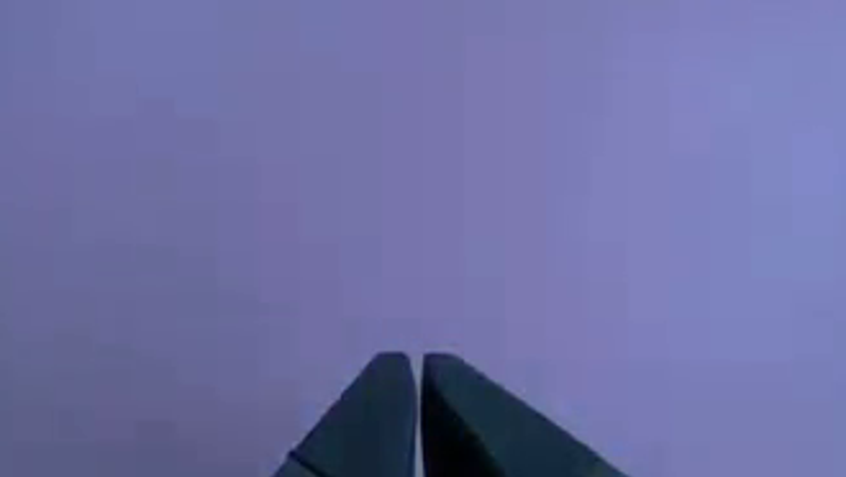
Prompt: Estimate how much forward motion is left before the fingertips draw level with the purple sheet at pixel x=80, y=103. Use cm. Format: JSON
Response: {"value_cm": 3.7}

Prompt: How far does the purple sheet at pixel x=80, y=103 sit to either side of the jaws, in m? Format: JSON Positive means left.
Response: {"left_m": 0.053}

